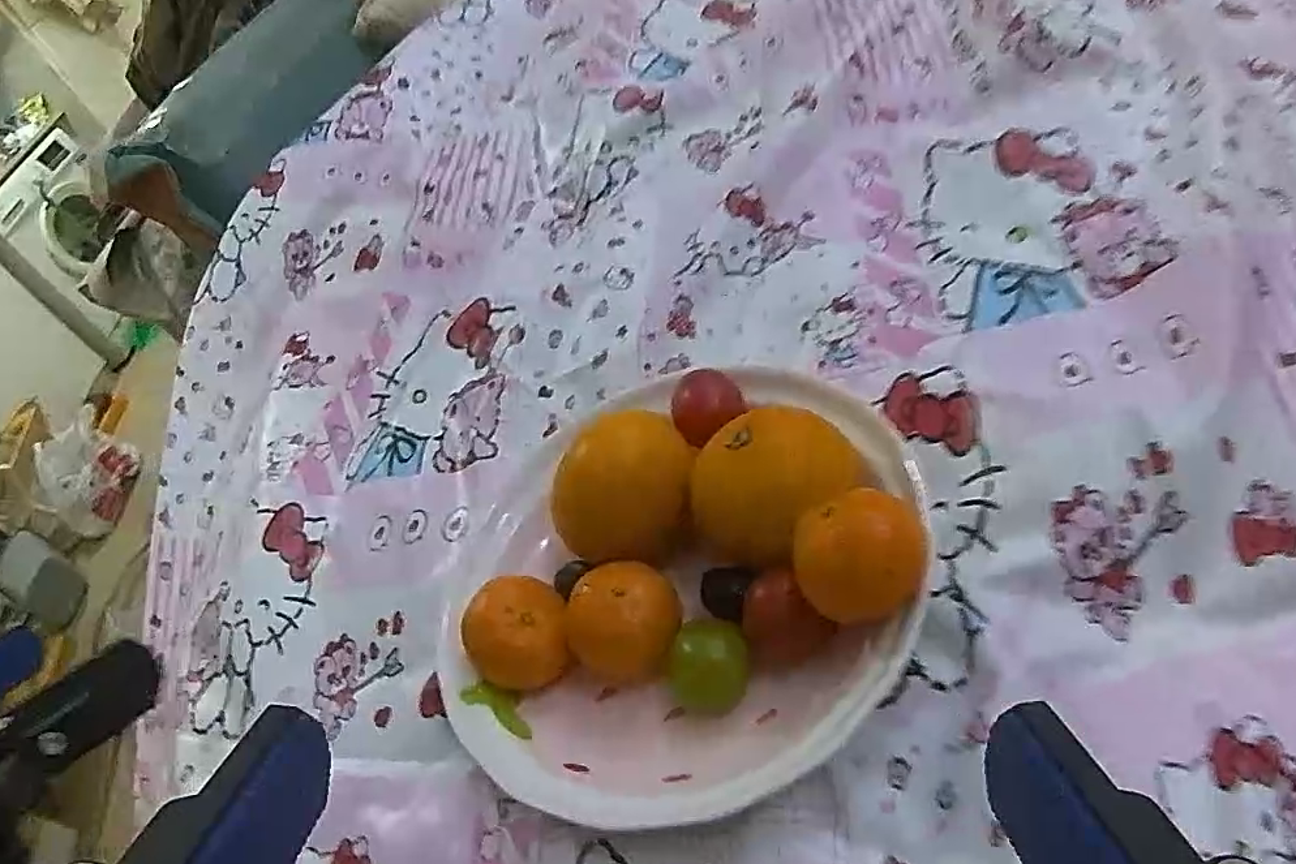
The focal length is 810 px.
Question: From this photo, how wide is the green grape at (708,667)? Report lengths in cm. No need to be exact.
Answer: 3 centimeters

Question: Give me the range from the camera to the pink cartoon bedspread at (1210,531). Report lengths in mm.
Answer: Somewhere near 226 millimeters.

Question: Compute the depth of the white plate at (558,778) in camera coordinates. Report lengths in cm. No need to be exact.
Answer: Roughly 27 centimeters from the viewpoint.

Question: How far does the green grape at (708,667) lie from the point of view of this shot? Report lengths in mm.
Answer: 271 millimeters, roughly.

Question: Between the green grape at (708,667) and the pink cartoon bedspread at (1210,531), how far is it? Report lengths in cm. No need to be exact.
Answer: Best guess: 18 centimeters.

